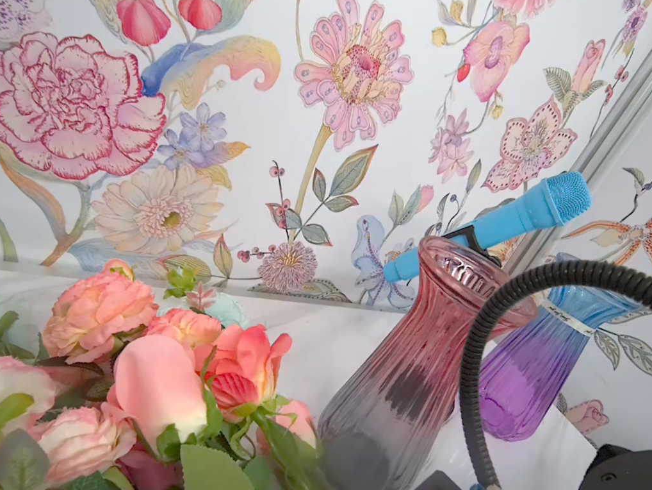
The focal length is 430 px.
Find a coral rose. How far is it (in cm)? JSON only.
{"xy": [106, 306], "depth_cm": 27.6}
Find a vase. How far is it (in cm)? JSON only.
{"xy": [388, 413], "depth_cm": 35.1}
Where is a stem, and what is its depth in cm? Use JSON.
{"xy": [324, 132], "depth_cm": 53.2}
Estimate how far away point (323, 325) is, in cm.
59.5
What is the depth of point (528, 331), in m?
0.531
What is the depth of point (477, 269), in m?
0.364
